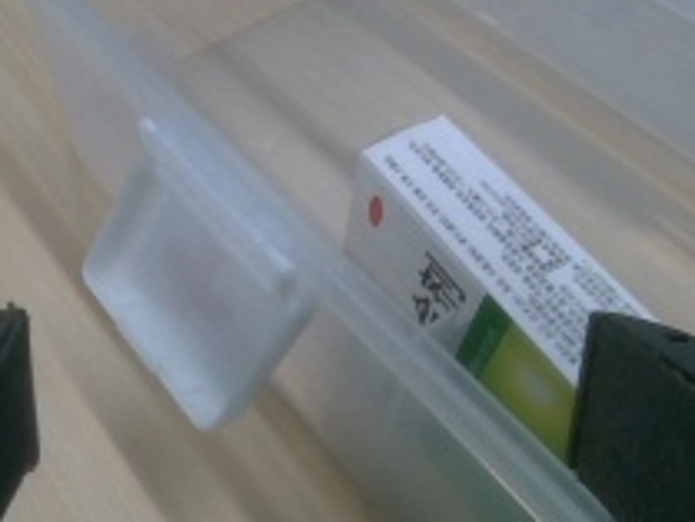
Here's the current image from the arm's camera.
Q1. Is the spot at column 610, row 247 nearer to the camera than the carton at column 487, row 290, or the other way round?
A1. the carton at column 487, row 290

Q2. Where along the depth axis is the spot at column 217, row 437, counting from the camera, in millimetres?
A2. 239 millimetres

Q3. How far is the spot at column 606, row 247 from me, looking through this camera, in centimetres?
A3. 31 centimetres

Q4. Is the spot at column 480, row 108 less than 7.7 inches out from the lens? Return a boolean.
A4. false

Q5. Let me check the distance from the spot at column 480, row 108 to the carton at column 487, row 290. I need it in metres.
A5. 0.20 metres

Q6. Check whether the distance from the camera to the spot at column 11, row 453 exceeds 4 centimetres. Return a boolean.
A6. true

